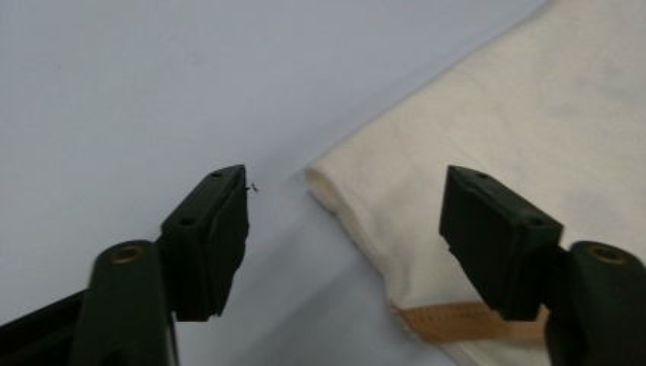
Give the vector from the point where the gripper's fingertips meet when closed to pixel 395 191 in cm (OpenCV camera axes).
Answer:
(2.0, -0.4, 2.2)

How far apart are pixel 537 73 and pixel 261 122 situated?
0.14 m

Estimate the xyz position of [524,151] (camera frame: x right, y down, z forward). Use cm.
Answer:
(9.0, -1.4, 14.7)

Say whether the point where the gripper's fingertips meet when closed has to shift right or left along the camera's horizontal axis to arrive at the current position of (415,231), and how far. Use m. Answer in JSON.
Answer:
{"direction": "right", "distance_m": 0.026}

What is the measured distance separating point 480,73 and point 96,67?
18.8 cm

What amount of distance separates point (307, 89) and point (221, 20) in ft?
0.21

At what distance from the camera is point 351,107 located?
15.3cm

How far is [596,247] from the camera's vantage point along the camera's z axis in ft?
0.22

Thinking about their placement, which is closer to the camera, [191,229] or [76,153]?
[191,229]

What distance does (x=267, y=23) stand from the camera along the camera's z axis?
174 mm

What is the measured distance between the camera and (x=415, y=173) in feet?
0.46

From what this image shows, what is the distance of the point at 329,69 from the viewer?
6.39 inches

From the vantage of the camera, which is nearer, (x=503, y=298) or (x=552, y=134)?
(x=503, y=298)

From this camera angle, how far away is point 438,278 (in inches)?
4.66

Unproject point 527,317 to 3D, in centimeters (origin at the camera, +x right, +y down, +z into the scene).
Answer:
(4.5, 2.9, 7.2)

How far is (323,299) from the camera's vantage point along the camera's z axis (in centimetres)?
11.7

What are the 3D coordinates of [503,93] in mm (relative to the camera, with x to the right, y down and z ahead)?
(89, -44, 162)

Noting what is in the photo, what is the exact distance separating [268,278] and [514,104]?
13.9cm

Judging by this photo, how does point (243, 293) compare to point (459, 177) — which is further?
point (243, 293)

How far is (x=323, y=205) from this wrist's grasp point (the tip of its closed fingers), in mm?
21

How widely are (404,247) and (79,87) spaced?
160mm

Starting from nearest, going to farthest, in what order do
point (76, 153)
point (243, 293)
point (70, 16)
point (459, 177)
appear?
point (459, 177) < point (243, 293) < point (76, 153) < point (70, 16)

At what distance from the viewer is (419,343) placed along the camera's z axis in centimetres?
11.2

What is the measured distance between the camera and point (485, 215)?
0.260 ft

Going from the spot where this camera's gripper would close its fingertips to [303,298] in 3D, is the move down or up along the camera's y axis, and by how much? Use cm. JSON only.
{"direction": "down", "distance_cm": 3.3}

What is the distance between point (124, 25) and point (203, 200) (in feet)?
0.47

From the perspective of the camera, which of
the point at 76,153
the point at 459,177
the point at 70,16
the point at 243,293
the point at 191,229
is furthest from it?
the point at 70,16
